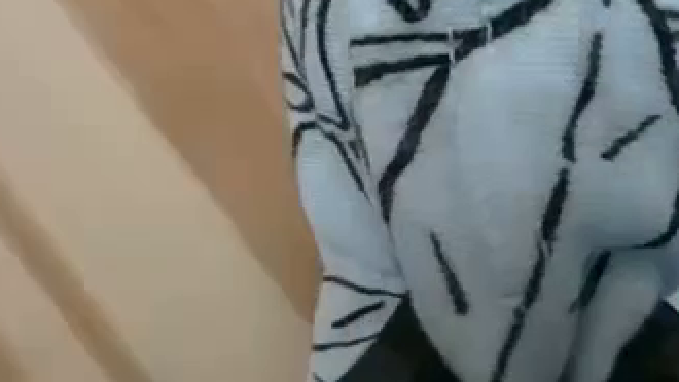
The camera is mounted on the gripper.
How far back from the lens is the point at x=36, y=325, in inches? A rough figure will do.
Approx. 6 in.
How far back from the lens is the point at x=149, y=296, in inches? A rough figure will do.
Approx. 5 in.
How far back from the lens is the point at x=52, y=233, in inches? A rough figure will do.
Approx. 6 in.
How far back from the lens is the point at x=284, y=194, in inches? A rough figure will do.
Approx. 5 in.
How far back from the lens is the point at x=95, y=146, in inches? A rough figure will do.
Approx. 5 in.
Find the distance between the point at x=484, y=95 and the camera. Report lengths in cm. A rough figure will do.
Approx. 6 cm.
